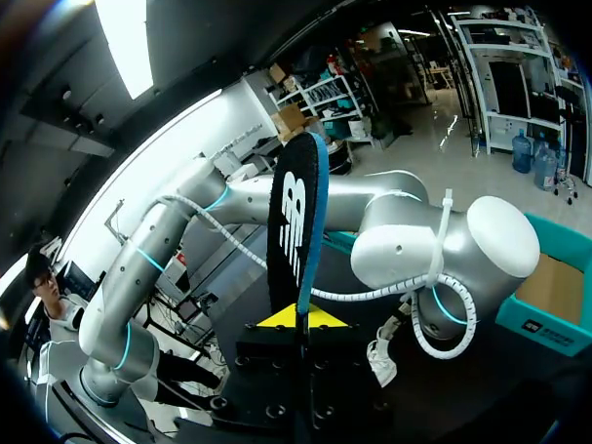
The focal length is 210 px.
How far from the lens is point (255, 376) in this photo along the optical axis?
0.06 metres

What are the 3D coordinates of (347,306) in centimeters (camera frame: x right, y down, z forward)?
(16.6, 27.4, 60.8)

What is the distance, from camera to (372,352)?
386mm

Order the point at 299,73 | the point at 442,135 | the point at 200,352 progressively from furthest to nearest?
the point at 299,73 > the point at 442,135 > the point at 200,352

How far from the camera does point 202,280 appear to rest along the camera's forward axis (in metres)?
1.23

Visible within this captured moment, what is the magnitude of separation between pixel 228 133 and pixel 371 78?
325.4 centimetres

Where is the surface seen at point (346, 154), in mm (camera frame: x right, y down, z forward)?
(455, -613, 1751)

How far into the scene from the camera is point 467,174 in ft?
5.49

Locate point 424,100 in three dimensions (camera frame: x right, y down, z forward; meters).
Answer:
(3.284, -3.192, 3.855)

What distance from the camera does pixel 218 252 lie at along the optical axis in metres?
1.40

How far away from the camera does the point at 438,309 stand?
188 millimetres

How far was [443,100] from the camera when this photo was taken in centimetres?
366.1

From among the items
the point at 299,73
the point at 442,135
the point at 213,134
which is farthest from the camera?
the point at 213,134

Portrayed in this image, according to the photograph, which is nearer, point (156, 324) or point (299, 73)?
point (156, 324)

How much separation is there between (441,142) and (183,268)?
4.08m

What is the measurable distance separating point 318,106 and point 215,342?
13.909ft

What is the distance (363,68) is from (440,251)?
346.2cm

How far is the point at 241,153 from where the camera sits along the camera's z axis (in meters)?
4.52

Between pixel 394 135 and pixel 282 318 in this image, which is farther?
pixel 394 135

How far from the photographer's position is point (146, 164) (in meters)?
3.47

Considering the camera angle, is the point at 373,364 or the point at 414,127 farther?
the point at 414,127

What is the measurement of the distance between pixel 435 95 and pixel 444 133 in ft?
10.41

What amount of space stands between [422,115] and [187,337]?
18.017ft
